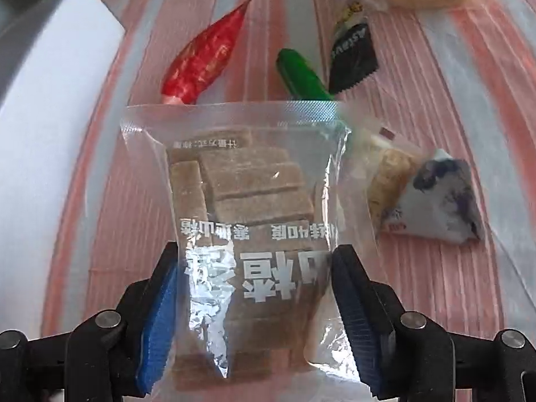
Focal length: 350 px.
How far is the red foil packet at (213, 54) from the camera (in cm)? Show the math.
True span ≈ 3.6 cm
Endpoints: (193, 37), (226, 66)
Apparent span = √((226 - 193)² + (66 - 37)²) = 44 px
Depth = focal length · true span / apparent span = 350 · 3.6 / 44 = 28.6 cm
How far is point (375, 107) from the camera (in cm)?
21.6
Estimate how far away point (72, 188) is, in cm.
29.9
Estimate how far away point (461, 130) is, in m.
0.184
